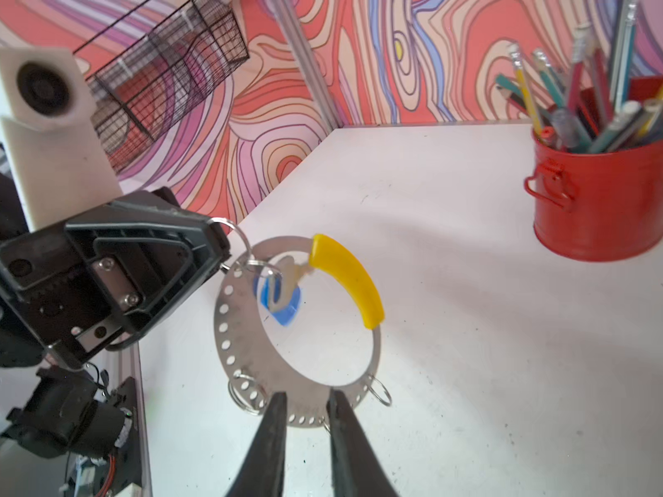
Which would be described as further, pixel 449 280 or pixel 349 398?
pixel 449 280

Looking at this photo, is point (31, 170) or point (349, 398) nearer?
point (31, 170)

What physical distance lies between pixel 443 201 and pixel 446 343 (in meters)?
0.21

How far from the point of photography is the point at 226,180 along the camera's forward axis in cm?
70.0

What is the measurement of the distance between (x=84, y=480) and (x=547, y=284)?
634 millimetres

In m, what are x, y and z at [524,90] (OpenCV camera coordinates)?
(0.161, -0.124, 0.251)

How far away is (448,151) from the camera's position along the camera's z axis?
0.50 meters

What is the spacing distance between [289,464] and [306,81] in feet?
2.60

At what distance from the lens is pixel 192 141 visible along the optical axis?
24.68 inches

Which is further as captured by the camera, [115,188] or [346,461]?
[115,188]

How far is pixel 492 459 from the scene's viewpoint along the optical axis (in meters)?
0.23

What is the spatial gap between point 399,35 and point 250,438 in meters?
0.66

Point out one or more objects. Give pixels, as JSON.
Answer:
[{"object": "keyring", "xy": [223, 327]}]

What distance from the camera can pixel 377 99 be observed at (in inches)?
26.55

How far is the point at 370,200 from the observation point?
50.7cm

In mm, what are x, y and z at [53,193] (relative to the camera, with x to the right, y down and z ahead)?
(-148, -28, 133)

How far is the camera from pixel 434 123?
608mm

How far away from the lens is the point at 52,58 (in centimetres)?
11.6
